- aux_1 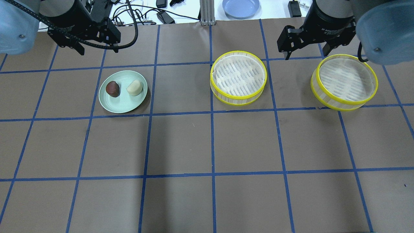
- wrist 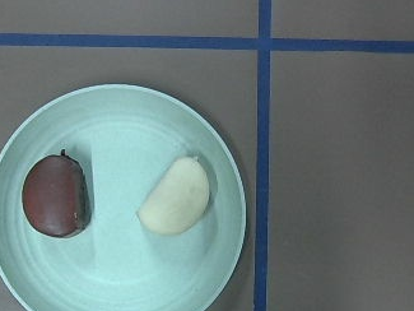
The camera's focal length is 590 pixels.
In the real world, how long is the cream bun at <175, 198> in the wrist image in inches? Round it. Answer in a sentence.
The span of the cream bun at <175, 198> in the wrist image along its longest direction is 2 in.
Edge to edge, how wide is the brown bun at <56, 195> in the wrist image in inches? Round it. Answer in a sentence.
Side to side, the width of the brown bun at <56, 195> in the wrist image is about 2 in.
